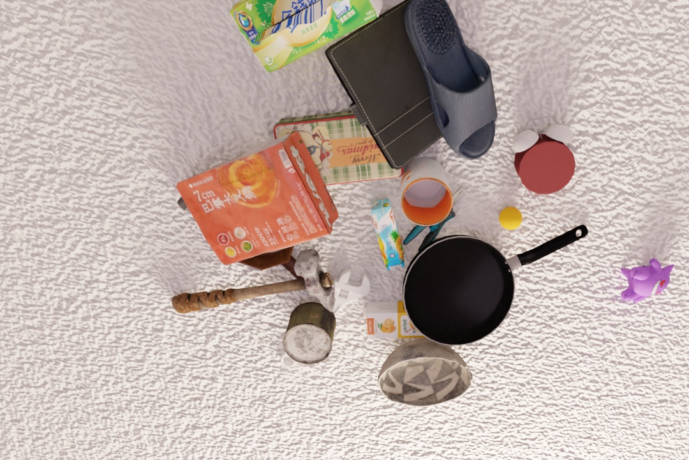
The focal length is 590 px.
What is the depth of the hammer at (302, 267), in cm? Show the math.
Edge pixels: (172, 297), (334, 295)
Real span across the view ~ 29.6 cm
Apparent span = sqrt((334 - 172)**2 + (297 - 295)**2) = 162 px
Distance = focal length * real span / apparent span = 590 * 29.6 / 162 = 107.8 cm
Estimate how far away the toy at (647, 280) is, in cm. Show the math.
Edge pixels: (621, 293), (669, 278)
Real span across the view ~ 9.2 cm
Apparent span = sqrt((669 - 621)**2 + (293 - 278)**2) = 50 px
Distance = focal length * real span / apparent span = 590 * 9.2 / 50 = 108.6 cm
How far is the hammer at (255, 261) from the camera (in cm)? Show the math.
Edge pixels: (178, 204), (292, 255)
Real span across the view ~ 22.4 cm
Apparent span = sqrt((292 - 178)**2 + (255 - 204)**2) = 125 px
Distance = focal length * real span / apparent span = 590 * 22.4 / 125 = 105.7 cm
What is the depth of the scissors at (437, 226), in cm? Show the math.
Edge pixels: (402, 243), (463, 190)
Real span across the view ~ 14.2 cm
Apparent span = sqrt((463 - 402)**2 + (243 - 190)**2) = 81 px
Distance = focal length * real span / apparent span = 590 * 14.2 / 81 = 103.4 cm
